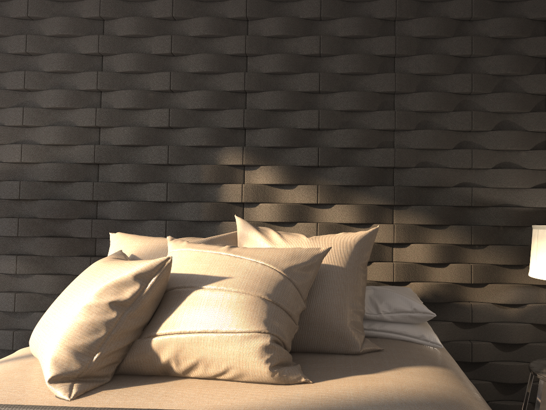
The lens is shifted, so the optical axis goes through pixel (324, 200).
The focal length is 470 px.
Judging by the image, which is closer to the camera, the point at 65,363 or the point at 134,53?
the point at 65,363

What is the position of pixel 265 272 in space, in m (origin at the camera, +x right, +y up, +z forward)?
(-0.20, -0.24, 1.54)

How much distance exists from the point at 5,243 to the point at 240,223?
146 cm

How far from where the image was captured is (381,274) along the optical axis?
7.99 feet

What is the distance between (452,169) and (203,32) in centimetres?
151

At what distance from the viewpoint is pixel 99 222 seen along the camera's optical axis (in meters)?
2.49

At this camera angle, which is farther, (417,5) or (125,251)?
(417,5)

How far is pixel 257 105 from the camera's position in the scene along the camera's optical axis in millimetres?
2522

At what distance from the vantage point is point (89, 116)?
99.3 inches

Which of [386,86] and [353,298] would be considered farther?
[386,86]

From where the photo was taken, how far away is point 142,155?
2.53 m

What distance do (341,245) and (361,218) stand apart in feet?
1.93

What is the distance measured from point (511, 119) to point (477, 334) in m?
1.14

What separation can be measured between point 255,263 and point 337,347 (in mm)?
445

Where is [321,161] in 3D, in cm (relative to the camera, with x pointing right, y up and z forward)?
(-1, 20, 247)

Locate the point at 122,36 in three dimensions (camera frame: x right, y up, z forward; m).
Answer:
(-1.10, 0.89, 2.56)

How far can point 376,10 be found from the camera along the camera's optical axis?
251 centimetres

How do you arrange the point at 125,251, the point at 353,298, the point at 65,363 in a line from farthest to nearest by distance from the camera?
the point at 125,251
the point at 353,298
the point at 65,363

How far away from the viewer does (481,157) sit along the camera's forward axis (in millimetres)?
2445

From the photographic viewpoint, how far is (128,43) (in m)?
2.56

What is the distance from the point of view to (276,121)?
2.52 meters

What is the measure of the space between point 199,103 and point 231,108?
17 centimetres

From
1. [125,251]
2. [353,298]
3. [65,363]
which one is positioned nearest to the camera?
[65,363]
